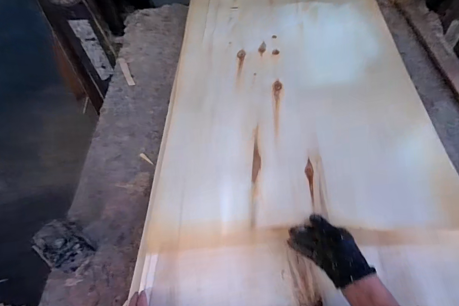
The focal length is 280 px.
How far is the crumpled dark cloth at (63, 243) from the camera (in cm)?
63.3
